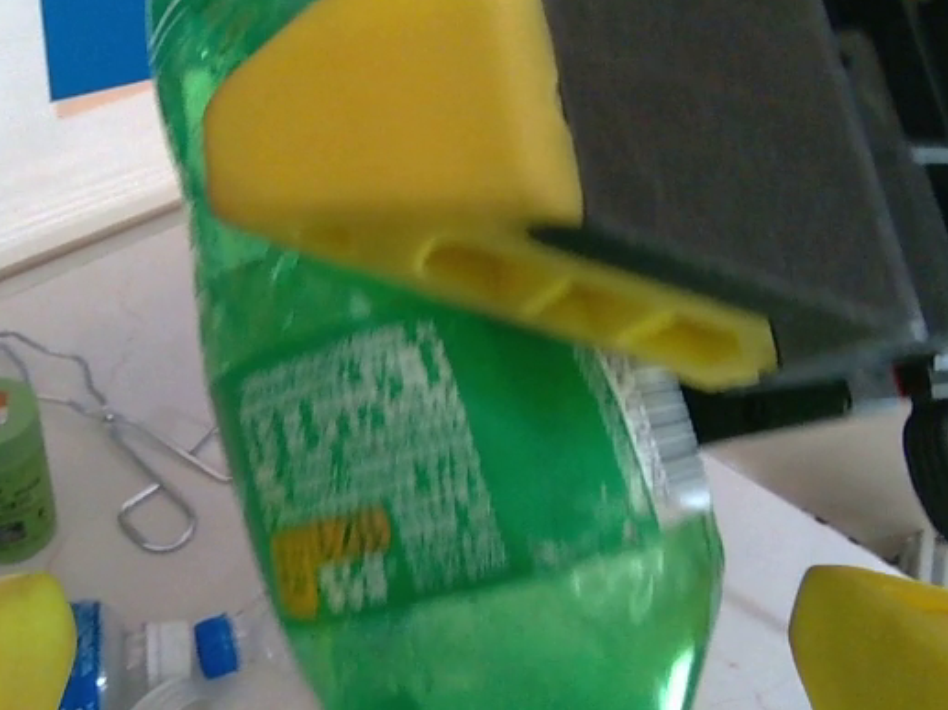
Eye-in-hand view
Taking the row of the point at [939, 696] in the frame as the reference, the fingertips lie above it.
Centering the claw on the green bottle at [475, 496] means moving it 0.5 cm to the right and 2.5 cm up.
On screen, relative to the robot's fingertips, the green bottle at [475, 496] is higher.
